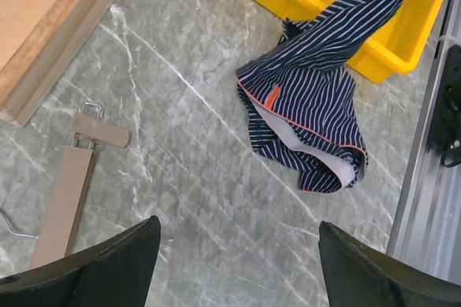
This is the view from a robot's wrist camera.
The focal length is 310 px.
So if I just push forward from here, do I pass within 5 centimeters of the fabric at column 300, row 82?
No.
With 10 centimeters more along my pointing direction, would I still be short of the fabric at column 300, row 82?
Yes.
